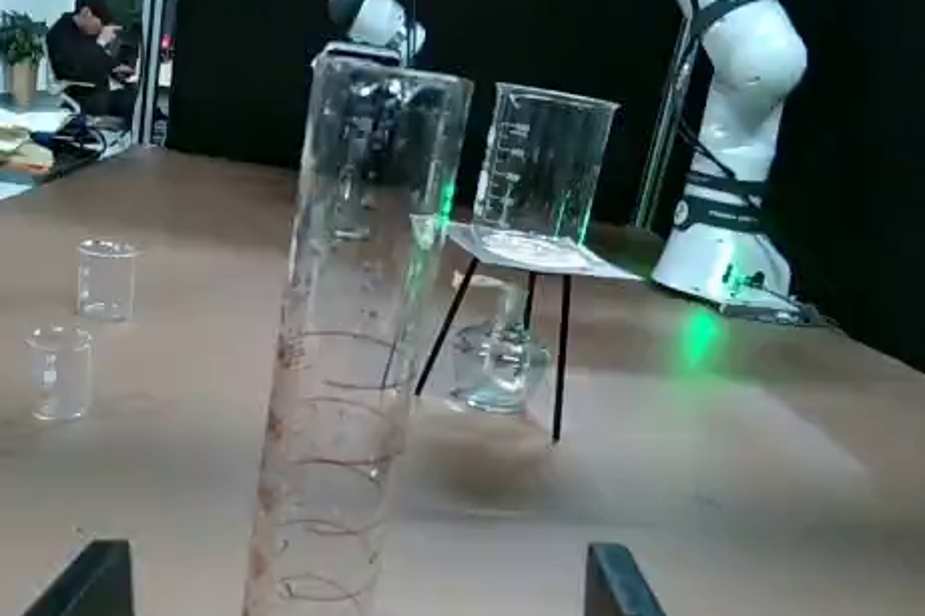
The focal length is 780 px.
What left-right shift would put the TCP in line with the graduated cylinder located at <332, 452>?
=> 0.007m to the left
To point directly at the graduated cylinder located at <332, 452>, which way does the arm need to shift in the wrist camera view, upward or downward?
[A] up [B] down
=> A
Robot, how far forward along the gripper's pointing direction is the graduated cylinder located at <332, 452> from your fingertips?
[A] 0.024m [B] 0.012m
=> B
